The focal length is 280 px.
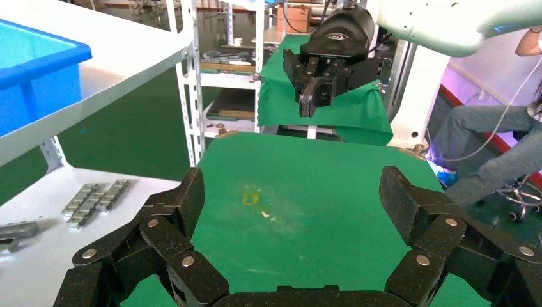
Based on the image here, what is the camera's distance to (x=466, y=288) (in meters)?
0.429

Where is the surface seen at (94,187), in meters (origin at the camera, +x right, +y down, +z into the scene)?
(-0.449, 0.077, 0.701)

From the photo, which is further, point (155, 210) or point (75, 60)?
point (75, 60)

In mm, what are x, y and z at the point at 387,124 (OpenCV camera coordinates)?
(518, -145, 1239)

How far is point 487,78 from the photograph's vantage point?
2.594 metres

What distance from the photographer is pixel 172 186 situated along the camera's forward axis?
0.739 metres

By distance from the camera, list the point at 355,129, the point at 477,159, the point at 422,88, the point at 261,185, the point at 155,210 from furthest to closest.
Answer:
the point at 477,159 > the point at 422,88 > the point at 355,129 > the point at 261,185 > the point at 155,210

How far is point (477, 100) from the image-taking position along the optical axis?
2.646 m

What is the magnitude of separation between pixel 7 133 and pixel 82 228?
44.0cm

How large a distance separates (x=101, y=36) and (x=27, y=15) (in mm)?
150

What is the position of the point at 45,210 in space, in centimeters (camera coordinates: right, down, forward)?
(-53.3, 12.5, 64.7)

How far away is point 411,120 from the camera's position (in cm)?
172.7

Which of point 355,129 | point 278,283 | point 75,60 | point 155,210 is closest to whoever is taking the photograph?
point 155,210

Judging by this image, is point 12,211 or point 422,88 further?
point 422,88

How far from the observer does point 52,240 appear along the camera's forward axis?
57.9cm

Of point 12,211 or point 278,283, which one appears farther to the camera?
point 12,211

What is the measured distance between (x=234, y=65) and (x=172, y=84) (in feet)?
6.075

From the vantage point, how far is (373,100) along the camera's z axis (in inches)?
47.70

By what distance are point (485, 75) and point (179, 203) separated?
3.347m

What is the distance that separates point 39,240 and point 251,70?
117.6cm

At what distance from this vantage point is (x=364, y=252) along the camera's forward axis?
476 millimetres

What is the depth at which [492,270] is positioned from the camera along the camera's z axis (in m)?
0.096

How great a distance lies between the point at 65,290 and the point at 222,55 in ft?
5.403
